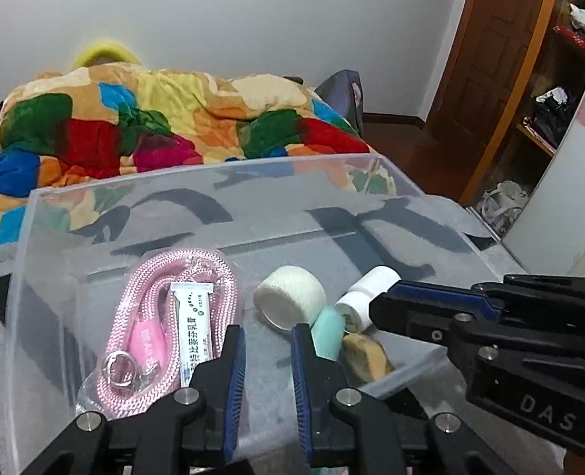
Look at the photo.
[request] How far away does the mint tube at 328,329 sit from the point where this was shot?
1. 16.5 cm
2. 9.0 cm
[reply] 1
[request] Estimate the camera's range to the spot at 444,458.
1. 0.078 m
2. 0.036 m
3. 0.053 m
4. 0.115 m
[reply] 3
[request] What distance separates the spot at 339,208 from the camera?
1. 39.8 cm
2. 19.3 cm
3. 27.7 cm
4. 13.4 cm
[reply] 3
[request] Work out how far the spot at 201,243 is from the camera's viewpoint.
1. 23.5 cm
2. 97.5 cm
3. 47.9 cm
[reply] 1
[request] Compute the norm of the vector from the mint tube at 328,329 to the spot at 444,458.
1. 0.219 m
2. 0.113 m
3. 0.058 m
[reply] 2
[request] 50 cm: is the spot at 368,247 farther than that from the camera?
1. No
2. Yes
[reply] 1
